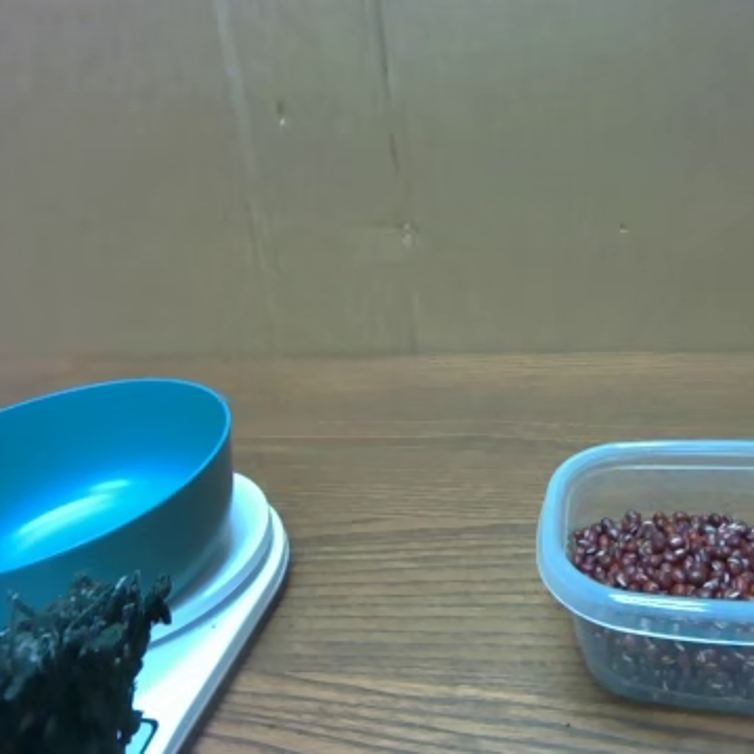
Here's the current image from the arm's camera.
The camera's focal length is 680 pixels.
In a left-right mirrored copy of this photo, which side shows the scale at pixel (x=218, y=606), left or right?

right

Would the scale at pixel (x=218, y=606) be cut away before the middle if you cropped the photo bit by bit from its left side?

yes

